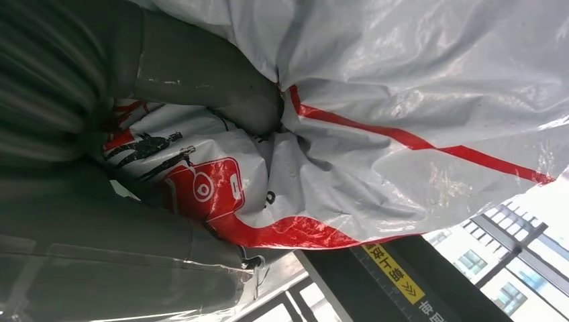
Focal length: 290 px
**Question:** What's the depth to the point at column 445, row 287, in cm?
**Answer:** 33.9

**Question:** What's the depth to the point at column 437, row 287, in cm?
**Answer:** 33.9

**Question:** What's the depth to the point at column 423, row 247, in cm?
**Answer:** 37.5

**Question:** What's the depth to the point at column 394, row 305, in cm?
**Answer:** 32.8

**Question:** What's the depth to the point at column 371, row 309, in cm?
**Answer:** 32.7

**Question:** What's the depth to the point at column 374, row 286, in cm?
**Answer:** 34.4

